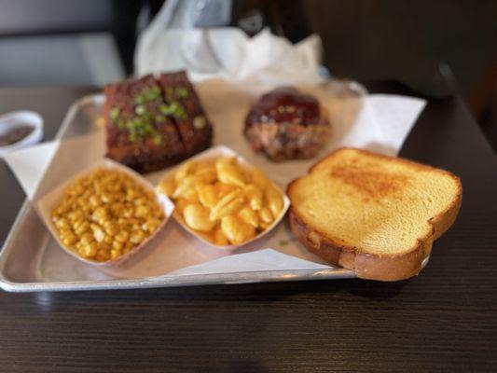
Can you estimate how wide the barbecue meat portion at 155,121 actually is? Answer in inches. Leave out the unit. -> 3.6
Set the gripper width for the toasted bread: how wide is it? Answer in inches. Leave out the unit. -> 4.8
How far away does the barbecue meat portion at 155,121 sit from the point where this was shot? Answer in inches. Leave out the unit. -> 19.4
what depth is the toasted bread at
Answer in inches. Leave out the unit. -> 16.3
